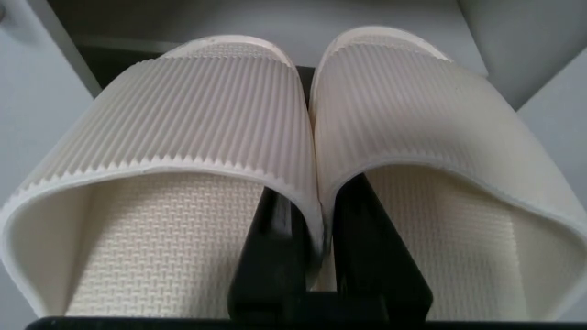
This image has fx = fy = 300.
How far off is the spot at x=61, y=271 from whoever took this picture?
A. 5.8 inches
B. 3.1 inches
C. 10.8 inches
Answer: A
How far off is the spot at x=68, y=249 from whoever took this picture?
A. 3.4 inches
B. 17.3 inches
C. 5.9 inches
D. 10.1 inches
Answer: C
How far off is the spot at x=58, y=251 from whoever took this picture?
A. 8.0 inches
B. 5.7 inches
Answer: B
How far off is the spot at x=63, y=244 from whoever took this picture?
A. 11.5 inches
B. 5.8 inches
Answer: B
